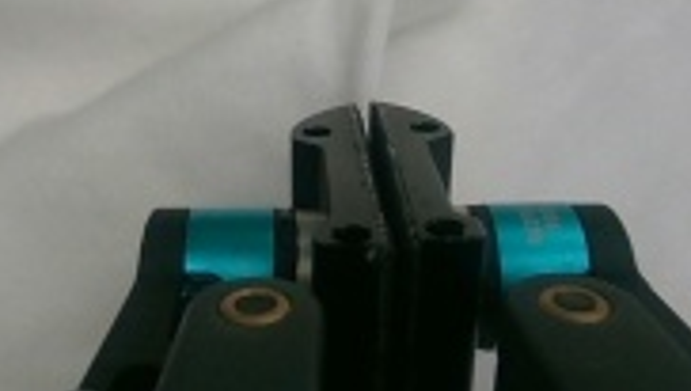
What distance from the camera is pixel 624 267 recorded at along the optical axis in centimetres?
8.3

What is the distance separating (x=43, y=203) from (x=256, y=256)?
0.133 ft

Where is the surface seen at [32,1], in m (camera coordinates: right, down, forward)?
(-0.056, -0.034, 0.142)

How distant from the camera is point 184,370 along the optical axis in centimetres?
6.2

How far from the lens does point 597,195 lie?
12.7cm

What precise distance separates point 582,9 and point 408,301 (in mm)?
84

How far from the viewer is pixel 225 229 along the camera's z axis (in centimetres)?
8.7

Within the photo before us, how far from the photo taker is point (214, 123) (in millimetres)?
116

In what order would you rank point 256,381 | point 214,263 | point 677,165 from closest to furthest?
point 256,381 → point 214,263 → point 677,165

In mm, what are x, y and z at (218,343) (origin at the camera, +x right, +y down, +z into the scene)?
(-10, 12, 66)

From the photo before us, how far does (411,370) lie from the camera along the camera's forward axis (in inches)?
3.25

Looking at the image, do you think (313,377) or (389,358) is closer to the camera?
(313,377)

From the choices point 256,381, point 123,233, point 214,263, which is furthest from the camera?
point 123,233

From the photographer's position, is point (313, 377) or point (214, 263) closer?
point (313, 377)

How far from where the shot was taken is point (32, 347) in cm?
10.1

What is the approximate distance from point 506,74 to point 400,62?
18mm

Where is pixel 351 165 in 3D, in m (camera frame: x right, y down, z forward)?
(0.000, -0.003, 0.094)

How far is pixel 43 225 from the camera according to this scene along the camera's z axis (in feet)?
0.355

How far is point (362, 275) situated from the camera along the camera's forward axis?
78mm

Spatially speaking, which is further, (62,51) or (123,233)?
(62,51)

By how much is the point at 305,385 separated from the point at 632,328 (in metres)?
0.027

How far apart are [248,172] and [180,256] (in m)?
0.030

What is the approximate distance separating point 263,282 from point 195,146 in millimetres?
44
